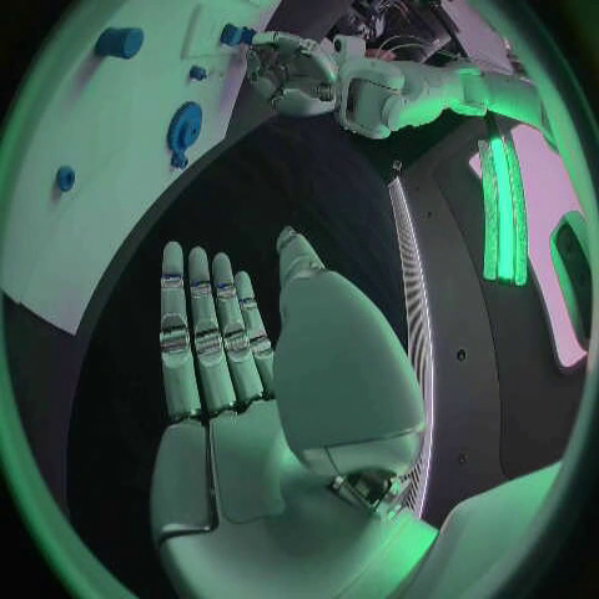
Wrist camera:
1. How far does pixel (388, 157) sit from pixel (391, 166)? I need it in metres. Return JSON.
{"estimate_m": 0.16}
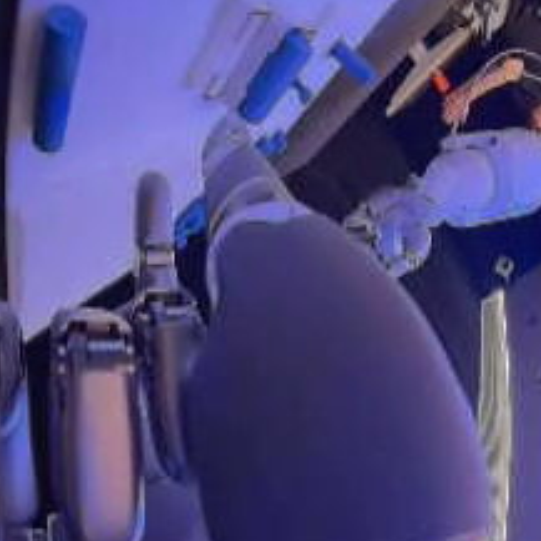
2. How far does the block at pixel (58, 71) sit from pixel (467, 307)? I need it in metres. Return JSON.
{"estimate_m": 3.13}
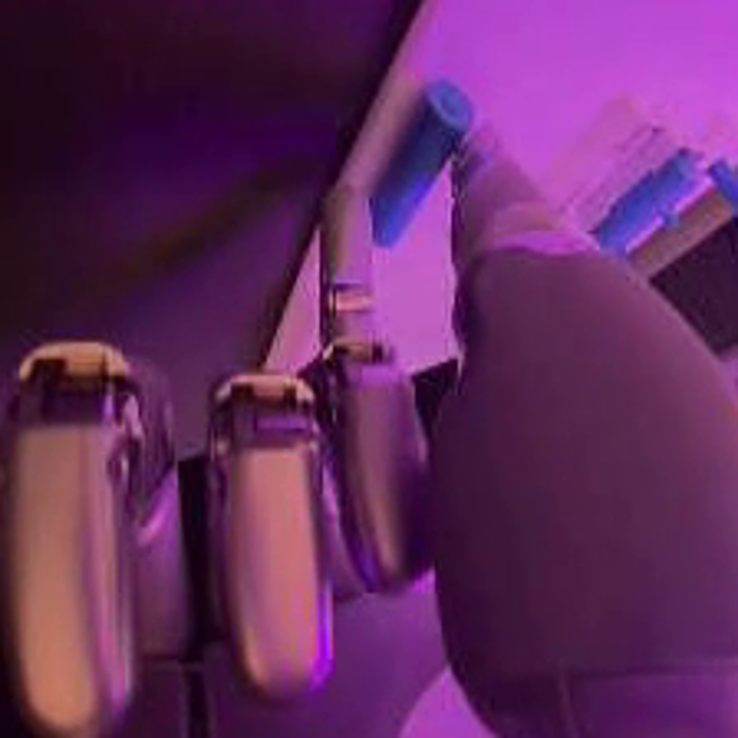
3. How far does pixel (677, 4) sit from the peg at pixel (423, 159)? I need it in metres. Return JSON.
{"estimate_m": 0.10}
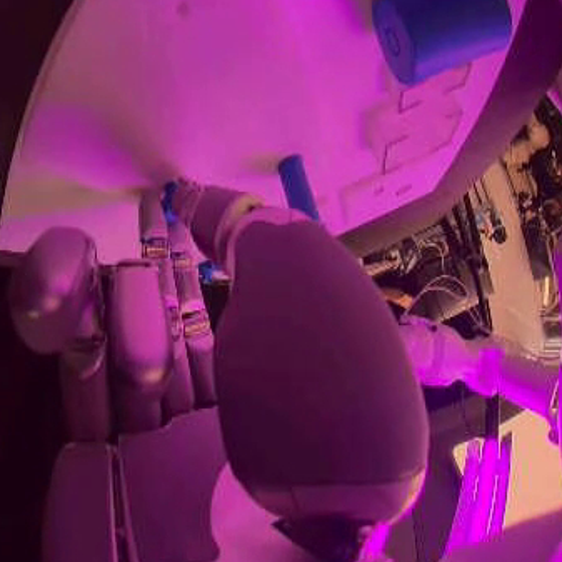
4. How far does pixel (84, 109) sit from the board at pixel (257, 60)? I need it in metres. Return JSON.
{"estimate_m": 0.07}
